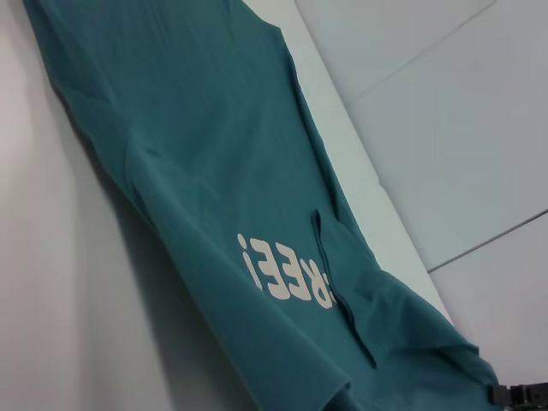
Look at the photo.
sensor-to-point at (x=257, y=209) distance:
45.9 centimeters
the point at (x=527, y=101) distance from lens:
89.4 centimeters
d(the point at (x=317, y=290), the point at (x=19, y=103)):
29.6 centimeters
